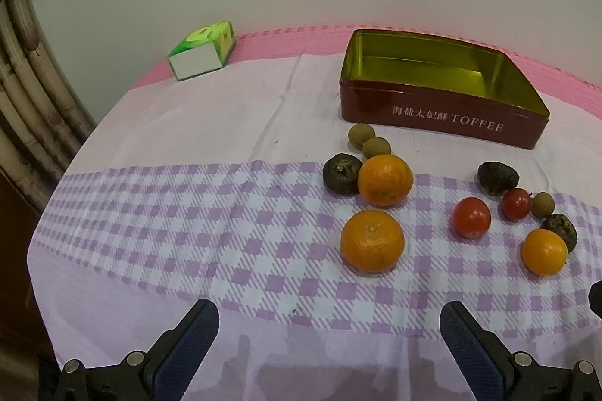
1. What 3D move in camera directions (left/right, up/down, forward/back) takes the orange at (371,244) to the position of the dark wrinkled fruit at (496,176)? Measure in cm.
right by 12.0; up by 5.6; forward by 2.8
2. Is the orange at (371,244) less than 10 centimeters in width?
Yes
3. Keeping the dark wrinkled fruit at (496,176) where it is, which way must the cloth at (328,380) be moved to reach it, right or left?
right
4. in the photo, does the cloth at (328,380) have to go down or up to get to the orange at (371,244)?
up
